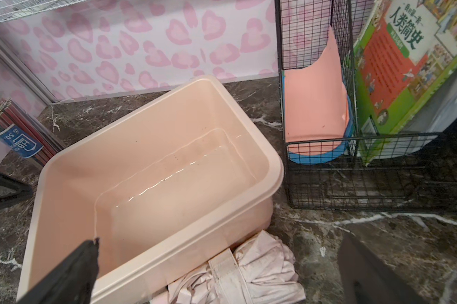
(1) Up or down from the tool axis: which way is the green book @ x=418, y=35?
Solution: up
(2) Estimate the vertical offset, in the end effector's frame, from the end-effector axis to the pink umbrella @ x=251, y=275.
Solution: 17.5 centimetres down
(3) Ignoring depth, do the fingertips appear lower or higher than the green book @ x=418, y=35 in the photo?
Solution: lower
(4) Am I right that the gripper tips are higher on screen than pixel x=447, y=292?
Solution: yes
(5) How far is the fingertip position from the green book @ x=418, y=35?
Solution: approx. 33.3 centimetres
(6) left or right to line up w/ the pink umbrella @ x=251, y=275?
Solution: right
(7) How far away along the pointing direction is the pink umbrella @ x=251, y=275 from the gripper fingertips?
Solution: approx. 10.1 centimetres
